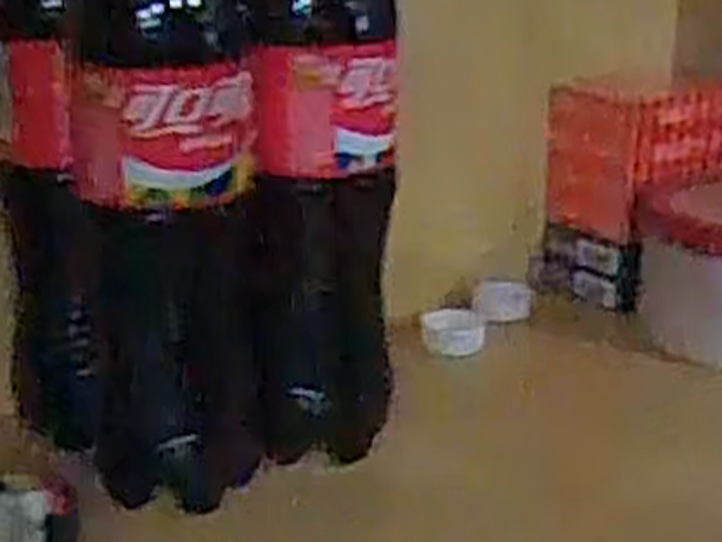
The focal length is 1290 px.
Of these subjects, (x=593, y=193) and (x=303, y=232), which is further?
(x=593, y=193)

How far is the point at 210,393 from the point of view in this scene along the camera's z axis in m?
0.472

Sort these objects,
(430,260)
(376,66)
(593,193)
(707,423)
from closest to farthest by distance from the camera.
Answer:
1. (376,66)
2. (707,423)
3. (593,193)
4. (430,260)

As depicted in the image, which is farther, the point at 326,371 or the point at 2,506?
the point at 326,371

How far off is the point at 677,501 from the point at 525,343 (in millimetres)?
102

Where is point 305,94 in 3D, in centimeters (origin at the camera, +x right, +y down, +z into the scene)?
(-1.9, -6.0, 43.9)

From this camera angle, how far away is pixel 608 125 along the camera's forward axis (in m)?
0.634

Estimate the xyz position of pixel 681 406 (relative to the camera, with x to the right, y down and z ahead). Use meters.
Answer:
(0.139, 0.059, 0.560)

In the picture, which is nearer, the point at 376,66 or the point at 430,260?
the point at 376,66

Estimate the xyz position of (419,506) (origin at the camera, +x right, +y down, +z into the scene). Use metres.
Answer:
(0.024, 0.095, 0.520)

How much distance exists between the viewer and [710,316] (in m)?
0.581

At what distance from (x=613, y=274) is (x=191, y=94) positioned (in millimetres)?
319

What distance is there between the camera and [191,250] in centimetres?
43.8

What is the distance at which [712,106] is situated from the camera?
0.644m

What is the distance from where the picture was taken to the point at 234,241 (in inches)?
17.41

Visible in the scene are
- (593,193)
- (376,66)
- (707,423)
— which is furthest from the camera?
(593,193)

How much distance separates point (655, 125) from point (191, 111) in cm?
29.9

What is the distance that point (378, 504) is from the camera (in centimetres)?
51.3

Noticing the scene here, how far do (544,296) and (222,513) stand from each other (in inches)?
9.58

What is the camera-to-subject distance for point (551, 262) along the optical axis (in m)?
0.682

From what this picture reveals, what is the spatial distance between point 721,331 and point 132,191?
295mm

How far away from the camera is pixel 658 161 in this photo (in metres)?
0.645

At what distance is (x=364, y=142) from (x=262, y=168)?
0.147 ft
